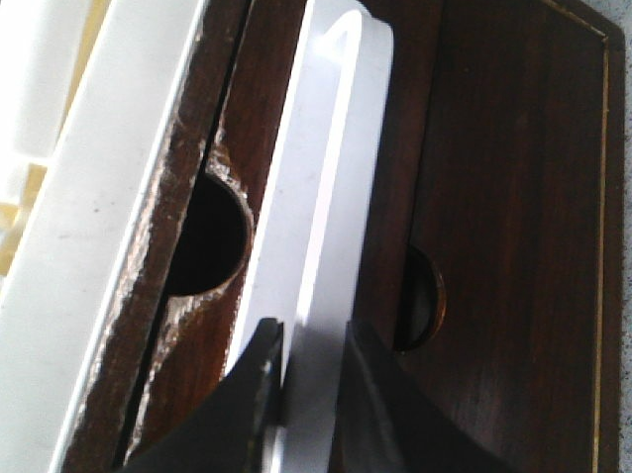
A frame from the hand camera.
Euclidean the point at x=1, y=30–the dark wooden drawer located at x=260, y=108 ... 8.3 cm.
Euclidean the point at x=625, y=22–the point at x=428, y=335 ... 20.6 cm.
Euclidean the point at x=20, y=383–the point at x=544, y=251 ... 19.6 cm.
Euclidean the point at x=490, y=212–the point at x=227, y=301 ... 11.6 cm.
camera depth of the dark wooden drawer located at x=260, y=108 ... 16.7 cm.
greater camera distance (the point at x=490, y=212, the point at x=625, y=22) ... The point at x=625, y=22.
